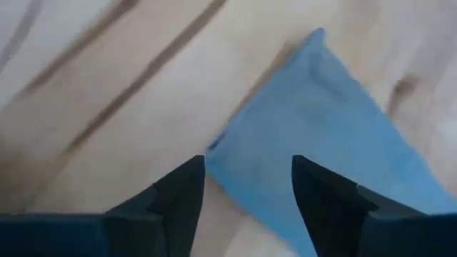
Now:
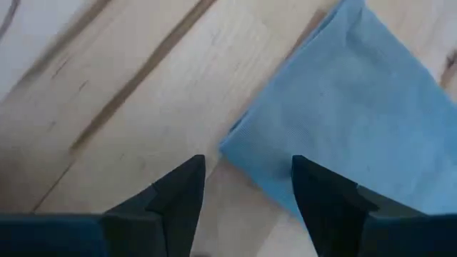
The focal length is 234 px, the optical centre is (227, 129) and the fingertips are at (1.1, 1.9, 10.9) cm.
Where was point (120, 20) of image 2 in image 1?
[121, 38]
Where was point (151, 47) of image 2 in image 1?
[142, 66]
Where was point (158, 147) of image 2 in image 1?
[146, 156]
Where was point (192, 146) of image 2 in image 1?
[176, 157]
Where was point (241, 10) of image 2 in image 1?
[219, 43]
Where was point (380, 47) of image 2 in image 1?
[337, 80]
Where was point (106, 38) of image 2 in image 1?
[106, 54]
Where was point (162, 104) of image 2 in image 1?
[151, 118]
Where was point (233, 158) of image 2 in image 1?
[214, 171]
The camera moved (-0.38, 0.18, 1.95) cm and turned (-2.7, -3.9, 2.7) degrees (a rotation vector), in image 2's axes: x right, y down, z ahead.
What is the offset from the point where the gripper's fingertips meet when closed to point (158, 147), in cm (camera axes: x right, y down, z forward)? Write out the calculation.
Same point in image 1: (146, 156)
Lens distortion: small
With the camera's turn undone = (146, 156) rotated by (2.7, 3.9, -2.7) degrees = (165, 148)
Shift in x = 165 - 158 = 7 px, too small to triangulate
Depth by eye ≈ 9.8 cm
Right of the camera = (x - centre x) * depth / focal length = (158 - 227) * 9.8 / 234 = -2.9 cm
Down from the camera = (y - centre y) * depth / focal length = (147 - 129) * 9.8 / 234 = 0.8 cm
Offset = (right, down, depth) - fingertips = (-2.9, 0.8, 9.8) - (1.1, 1.9, 10.9) = (-4.0, -1.1, -1.1) cm
Is that point where the fingertips would close? maybe
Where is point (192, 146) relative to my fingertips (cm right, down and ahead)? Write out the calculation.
Same point in image 1: (176, 157)
Lens distortion: small
With the camera's turn undone = (176, 157) rotated by (2.7, 3.9, -2.7) degrees = (194, 148)
Shift in x = 194 - 192 = 2 px, too small to triangulate
Depth by eye ≈ 10.2 cm
Right of the camera = (x - centre x) * depth / focal length = (192 - 227) * 10.2 / 234 = -1.5 cm
Down from the camera = (y - centre y) * depth / focal length = (146 - 129) * 10.2 / 234 = 0.7 cm
Offset = (right, down, depth) - fingertips = (-1.5, 0.7, 10.2) - (1.1, 1.9, 10.9) = (-2.6, -1.2, -0.7) cm
Is that point where the fingertips would close? maybe
